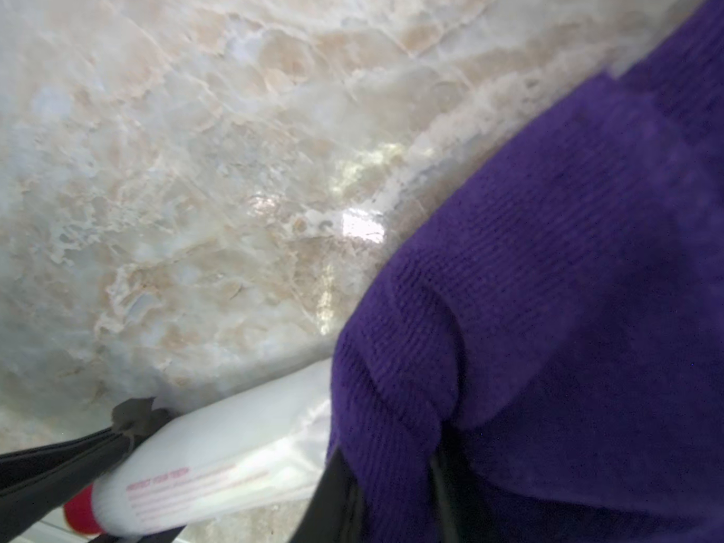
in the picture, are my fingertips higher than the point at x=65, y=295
No.

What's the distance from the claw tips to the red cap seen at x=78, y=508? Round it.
About 5 in.

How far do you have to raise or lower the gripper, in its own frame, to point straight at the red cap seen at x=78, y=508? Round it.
2 in down.

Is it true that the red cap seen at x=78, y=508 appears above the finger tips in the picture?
No.

